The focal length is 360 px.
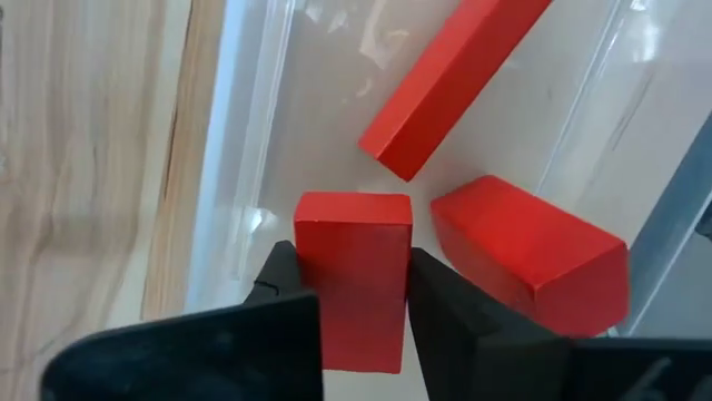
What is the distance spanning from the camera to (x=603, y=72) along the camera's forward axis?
0.499 feet

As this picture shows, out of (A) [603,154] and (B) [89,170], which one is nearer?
(B) [89,170]

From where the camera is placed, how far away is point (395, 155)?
113 mm

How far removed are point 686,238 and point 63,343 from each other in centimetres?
30.9

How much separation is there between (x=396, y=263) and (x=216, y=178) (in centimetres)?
7.4

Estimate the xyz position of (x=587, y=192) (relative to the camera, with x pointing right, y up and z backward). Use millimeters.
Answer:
(112, 6, -174)

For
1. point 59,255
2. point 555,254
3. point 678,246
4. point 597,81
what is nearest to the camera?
point 555,254

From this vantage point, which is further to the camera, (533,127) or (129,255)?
(533,127)

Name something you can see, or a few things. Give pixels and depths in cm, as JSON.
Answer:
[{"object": "red block", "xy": [350, 292], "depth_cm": 9.8}]

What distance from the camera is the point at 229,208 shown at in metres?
0.134

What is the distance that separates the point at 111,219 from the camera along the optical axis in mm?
125

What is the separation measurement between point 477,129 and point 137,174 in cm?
12.8

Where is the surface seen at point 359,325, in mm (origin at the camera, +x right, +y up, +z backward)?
(0, -35, -104)

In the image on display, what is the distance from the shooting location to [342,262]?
0.310 feet

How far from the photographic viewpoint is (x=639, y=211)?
0.187m

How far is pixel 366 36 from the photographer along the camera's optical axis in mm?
124

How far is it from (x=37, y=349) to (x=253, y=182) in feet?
0.340

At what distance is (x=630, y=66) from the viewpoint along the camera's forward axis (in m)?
0.154
